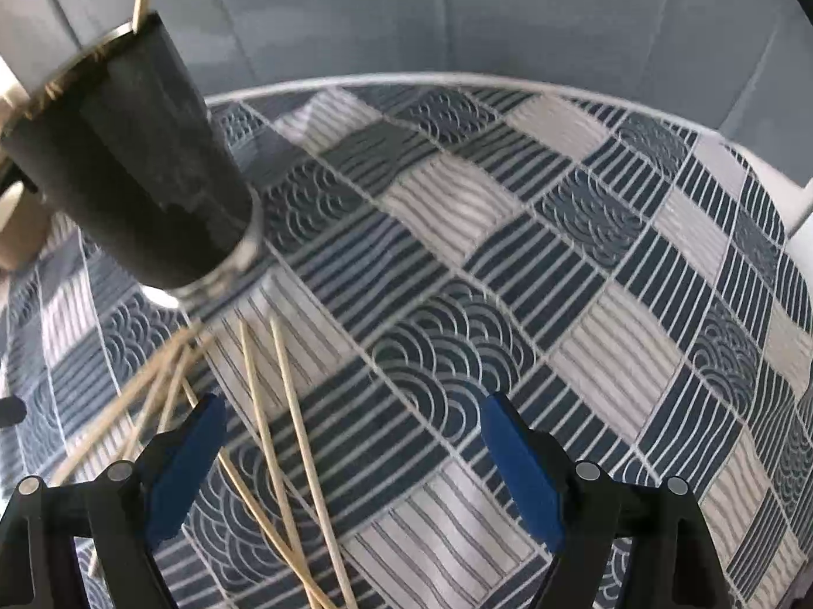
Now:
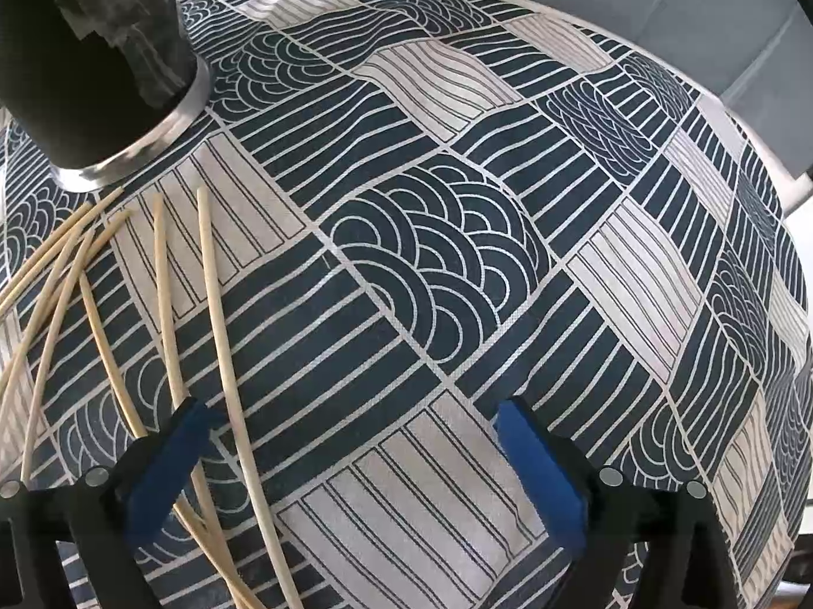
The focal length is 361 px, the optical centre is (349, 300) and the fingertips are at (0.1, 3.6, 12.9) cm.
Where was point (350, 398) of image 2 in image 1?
[389, 468]
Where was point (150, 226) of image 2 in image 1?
[238, 349]
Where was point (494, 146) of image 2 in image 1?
[495, 262]
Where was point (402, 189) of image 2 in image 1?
[424, 315]
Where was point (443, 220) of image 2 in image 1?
[454, 335]
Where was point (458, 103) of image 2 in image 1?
[466, 223]
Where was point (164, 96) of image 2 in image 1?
[232, 239]
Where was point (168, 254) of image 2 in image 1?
[256, 371]
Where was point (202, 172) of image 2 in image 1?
[272, 303]
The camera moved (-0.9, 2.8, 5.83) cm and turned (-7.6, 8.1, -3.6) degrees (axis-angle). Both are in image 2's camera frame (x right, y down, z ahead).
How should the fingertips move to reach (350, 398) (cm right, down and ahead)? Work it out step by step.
Same point in image 1: (389, 468)
Lens distortion: too large to triangulate
Estimated depth ≈ 11.6 cm
Right of the camera = (x - centre x) × depth / focal length = (350 - 349) × 11.6 / 361 = 0.0 cm
Down from the camera = (y - centre y) × depth / focal length = (398 - 300) × 11.6 / 361 = 3.1 cm
Offset = (right, down, depth) - fingertips = (0.0, 3.1, 11.6) - (0.1, 3.6, 12.9) = (-0.1, -0.5, -1.3) cm
If I closed now, would that point be between the fingertips? yes
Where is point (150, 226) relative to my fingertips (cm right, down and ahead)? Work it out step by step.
Same point in image 1: (238, 349)
Lens distortion: too large to triangulate
Estimated depth ≈ 14.0 cm
Right of the camera ≈ -8.8 cm
Down from the camera ≈ -3.3 cm
Offset = (right, down, depth) - fingertips = (-8.8, -3.3, 14.0) - (0.1, 3.6, 12.9) = (-8.9, -6.9, 1.1) cm
If I closed now, would that point be between the fingertips? no
